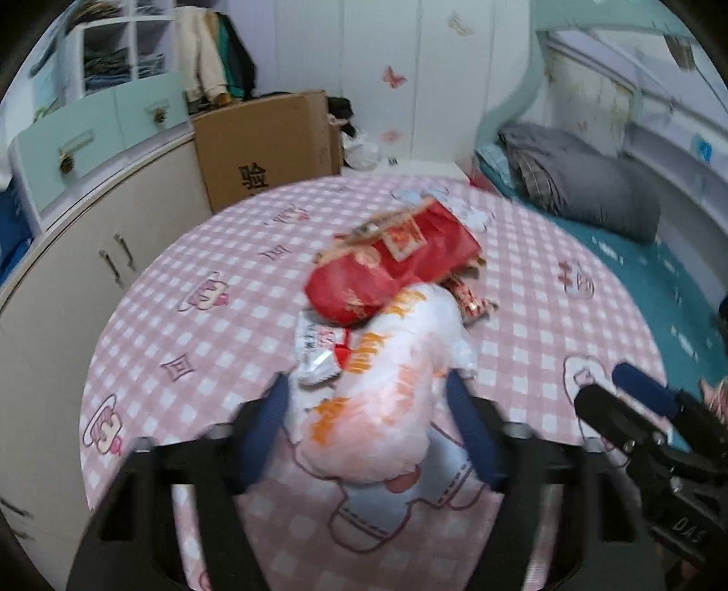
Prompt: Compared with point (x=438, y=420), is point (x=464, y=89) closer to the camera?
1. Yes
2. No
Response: 2

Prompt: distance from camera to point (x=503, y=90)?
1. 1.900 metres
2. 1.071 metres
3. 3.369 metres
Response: 2

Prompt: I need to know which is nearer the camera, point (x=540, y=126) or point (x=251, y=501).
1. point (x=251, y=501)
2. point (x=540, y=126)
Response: 1

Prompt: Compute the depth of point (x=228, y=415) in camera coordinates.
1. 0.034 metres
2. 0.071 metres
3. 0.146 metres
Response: 3

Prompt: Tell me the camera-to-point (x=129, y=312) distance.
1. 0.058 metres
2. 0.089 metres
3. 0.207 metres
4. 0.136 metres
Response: 3

